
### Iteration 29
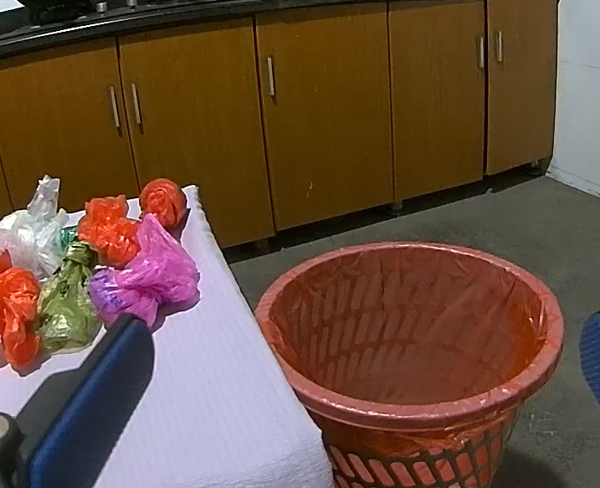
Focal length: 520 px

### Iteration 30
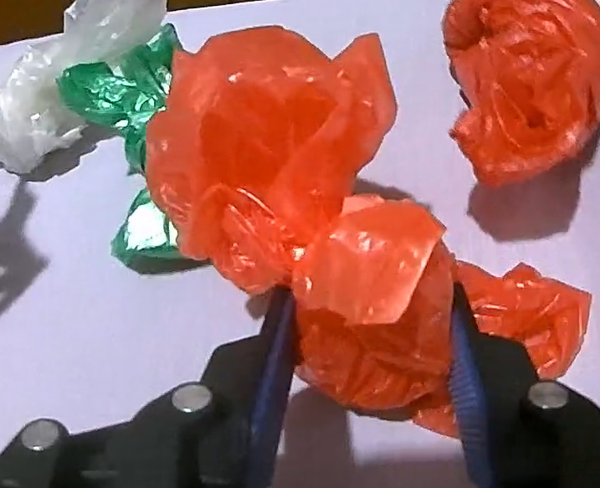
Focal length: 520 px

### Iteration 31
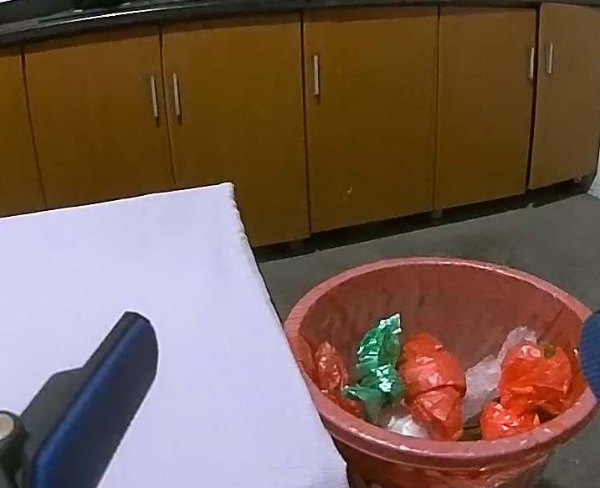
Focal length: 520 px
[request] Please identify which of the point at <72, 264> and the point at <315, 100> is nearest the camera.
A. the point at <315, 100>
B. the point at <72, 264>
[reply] B.
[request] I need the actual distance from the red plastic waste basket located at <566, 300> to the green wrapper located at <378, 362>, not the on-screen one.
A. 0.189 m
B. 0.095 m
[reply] A.
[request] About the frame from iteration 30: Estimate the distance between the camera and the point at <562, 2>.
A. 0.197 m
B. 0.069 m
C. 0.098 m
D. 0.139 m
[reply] D.
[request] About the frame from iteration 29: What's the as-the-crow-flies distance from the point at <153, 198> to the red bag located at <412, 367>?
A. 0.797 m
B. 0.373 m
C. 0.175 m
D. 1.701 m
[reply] B.
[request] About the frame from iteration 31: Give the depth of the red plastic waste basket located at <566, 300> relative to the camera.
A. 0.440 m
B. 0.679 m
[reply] A.
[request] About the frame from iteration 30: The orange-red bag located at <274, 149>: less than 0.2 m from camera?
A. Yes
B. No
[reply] A.
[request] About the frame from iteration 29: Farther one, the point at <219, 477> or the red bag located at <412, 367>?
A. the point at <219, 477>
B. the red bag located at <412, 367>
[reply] B.
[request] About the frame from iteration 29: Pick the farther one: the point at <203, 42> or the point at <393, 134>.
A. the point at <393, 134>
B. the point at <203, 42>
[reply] A.
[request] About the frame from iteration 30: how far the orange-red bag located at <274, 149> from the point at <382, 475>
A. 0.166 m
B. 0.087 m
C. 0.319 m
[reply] B.
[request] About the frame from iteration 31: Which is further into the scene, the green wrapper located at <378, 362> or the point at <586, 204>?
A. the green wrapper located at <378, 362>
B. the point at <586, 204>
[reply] B.
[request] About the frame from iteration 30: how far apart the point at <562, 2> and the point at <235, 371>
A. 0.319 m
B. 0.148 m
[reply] B.
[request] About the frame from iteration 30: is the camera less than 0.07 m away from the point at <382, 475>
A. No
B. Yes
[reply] A.
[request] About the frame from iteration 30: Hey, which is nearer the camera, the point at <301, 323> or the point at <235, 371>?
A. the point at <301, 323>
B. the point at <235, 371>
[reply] B.
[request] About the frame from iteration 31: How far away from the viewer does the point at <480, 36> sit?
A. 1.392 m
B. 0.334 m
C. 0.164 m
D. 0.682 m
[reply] A.
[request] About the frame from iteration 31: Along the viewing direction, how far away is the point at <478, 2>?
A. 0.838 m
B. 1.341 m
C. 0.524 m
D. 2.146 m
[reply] B.
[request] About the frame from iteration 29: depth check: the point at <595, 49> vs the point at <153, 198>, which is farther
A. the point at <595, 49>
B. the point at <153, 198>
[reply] A.
